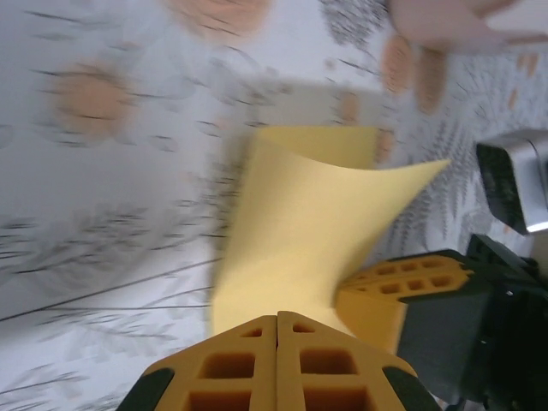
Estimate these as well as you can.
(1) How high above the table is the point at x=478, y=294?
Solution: Measured up from the table, the point at x=478, y=294 is at 0.061 metres.
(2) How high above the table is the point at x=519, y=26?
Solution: The point at x=519, y=26 is 0.052 metres above the table.
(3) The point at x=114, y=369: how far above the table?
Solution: Relative to the table, the height of the point at x=114, y=369 is 0.000 metres.
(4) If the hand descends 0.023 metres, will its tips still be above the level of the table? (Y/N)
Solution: Y.
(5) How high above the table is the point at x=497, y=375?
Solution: The point at x=497, y=375 is 0.073 metres above the table.
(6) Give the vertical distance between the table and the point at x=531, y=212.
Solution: The point at x=531, y=212 is 0.068 metres above the table.
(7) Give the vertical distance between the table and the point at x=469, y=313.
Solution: Measured up from the table, the point at x=469, y=313 is at 0.060 metres.
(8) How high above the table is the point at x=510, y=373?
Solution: The point at x=510, y=373 is 0.077 metres above the table.
